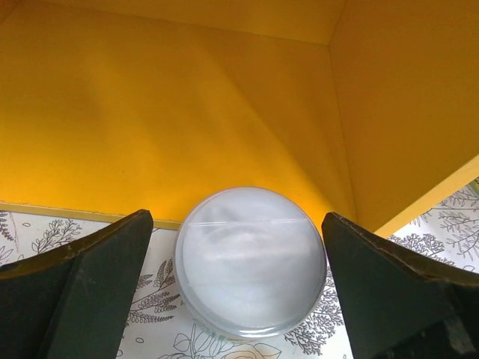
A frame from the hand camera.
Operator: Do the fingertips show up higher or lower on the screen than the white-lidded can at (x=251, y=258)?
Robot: In the shot, the fingertips appear higher than the white-lidded can at (x=251, y=258).
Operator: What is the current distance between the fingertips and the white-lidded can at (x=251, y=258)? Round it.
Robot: About 1 inch.
